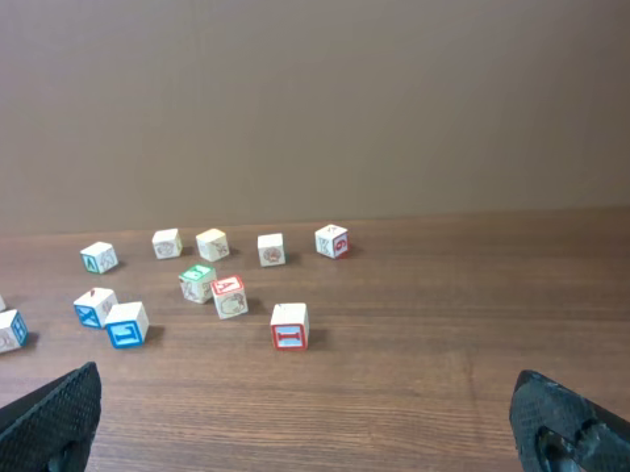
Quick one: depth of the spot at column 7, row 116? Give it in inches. about 24.1 inches
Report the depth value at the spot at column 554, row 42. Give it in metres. about 0.504 metres
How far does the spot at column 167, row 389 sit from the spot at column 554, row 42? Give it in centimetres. about 56.1 centimetres
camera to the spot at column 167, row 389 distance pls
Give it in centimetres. about 35.3 centimetres
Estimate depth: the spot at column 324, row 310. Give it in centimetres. about 43.3 centimetres
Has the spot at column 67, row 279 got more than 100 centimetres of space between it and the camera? no
